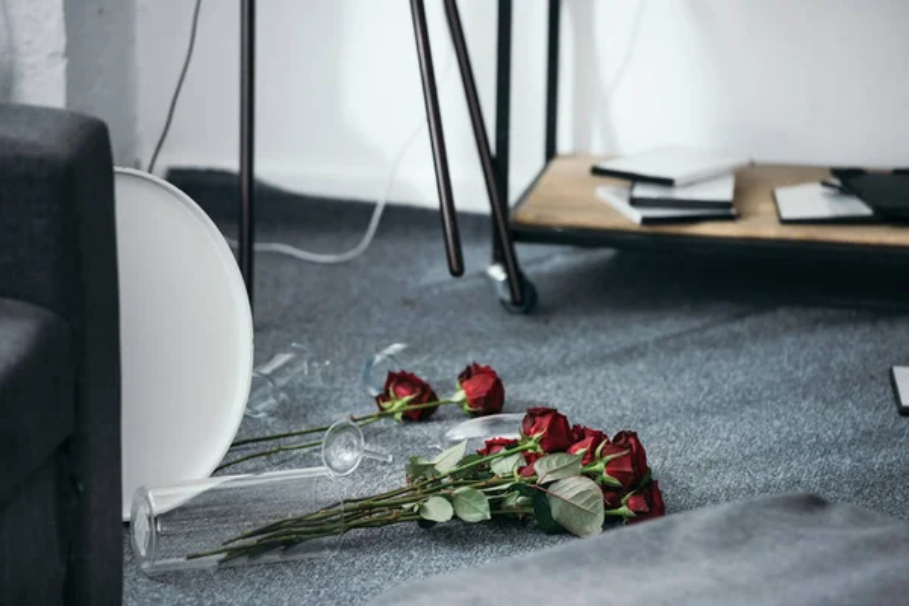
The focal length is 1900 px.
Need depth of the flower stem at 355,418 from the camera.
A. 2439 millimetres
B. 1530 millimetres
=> A
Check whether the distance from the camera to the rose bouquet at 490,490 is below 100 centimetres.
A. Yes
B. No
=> B
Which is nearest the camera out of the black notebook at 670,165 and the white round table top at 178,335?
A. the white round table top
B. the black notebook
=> A
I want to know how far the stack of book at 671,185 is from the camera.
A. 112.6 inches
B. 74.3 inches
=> A
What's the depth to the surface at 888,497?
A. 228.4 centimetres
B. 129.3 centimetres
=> A
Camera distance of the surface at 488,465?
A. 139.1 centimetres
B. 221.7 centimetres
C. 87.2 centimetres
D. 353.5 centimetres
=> B
